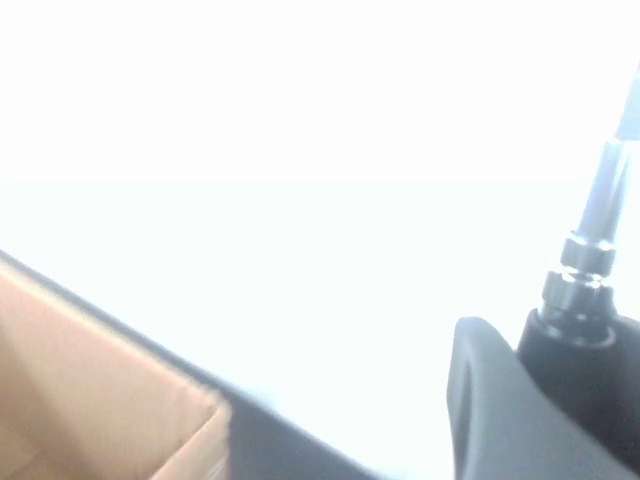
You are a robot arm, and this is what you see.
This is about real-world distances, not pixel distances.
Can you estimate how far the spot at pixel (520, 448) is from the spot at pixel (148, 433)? ~226 mm
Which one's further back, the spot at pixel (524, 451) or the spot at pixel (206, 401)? the spot at pixel (206, 401)
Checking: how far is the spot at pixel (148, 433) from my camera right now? ~267 mm
